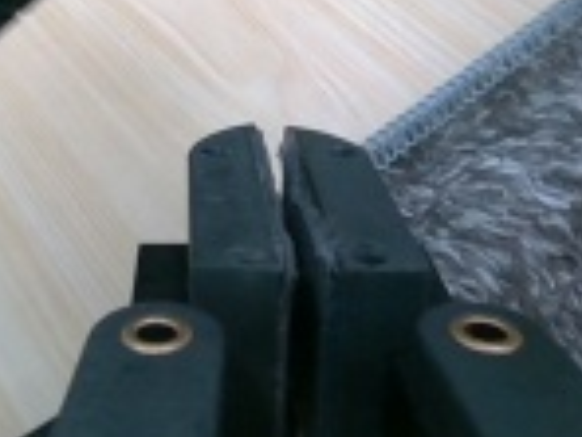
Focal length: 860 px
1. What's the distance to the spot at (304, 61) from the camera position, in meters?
Approx. 0.324 meters
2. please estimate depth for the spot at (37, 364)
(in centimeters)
Approx. 24.0 centimeters
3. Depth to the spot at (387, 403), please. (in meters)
Approx. 0.082 meters
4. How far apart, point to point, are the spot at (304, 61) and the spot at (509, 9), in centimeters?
Approx. 8.7 centimeters
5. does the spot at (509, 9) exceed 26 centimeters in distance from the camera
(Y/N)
Y
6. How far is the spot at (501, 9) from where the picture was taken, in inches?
Approx. 13.6 inches
